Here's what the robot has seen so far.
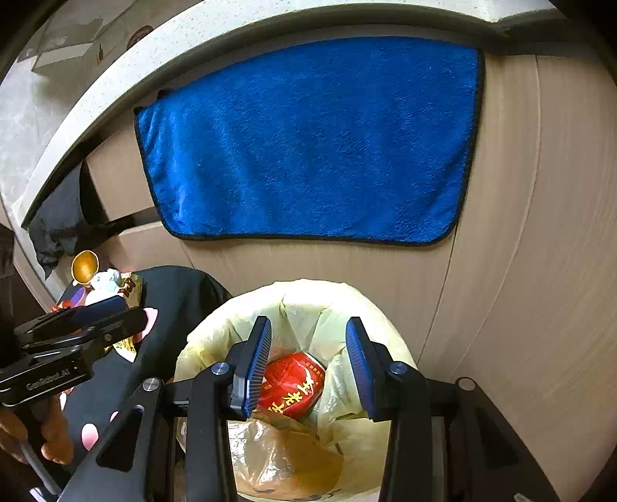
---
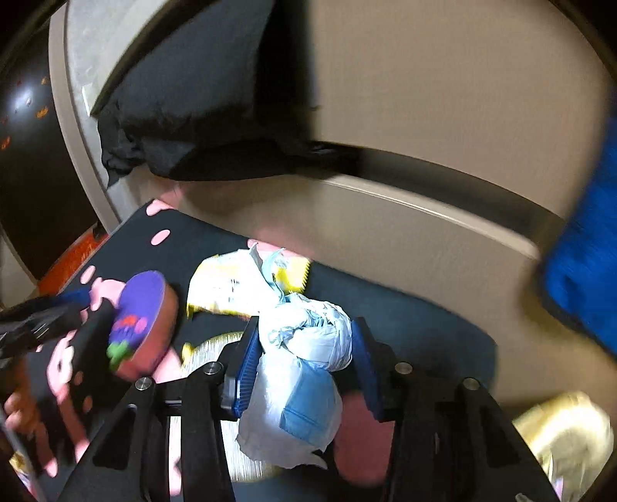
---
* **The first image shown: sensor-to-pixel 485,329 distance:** 23.2cm
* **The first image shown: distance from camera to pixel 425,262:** 26.5cm
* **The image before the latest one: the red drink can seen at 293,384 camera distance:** 25.8cm
